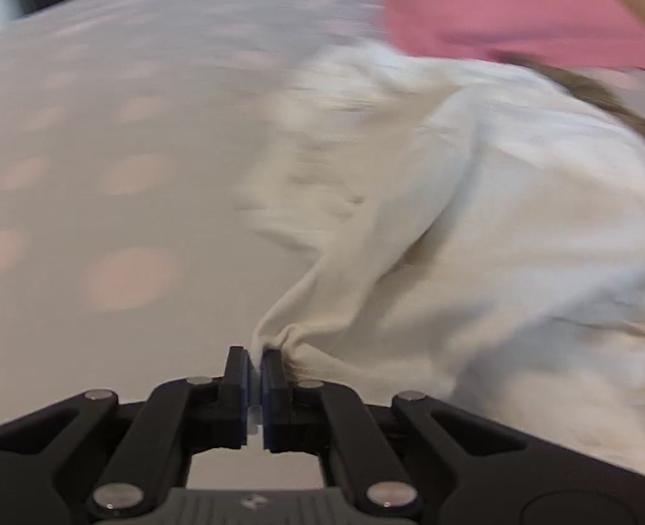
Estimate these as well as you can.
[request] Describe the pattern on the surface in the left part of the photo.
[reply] Pale pink dots on grey
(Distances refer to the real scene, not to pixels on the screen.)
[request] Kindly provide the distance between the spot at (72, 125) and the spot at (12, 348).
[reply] The 3D distance between the spot at (72, 125) and the spot at (12, 348) comes to 13.3 inches.
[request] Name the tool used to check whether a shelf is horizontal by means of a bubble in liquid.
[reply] A spirit level
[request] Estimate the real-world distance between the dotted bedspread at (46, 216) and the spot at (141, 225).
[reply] The real-world distance between the dotted bedspread at (46, 216) and the spot at (141, 225) is approximately 4.5 inches.
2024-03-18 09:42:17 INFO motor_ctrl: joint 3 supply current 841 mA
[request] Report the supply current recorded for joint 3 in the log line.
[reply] The supply current recorded for joint 3 is 841 mA.
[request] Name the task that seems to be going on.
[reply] Picking up or moving a cloth
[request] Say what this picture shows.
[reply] A black two-fingered gripper pinches a crumpled white cloth on a grey surface with pale pink dots, with something pink at the top right.
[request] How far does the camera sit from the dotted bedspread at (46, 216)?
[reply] The z-distance from the camera to the dotted bedspread at (46, 216) is 15.5 inches.
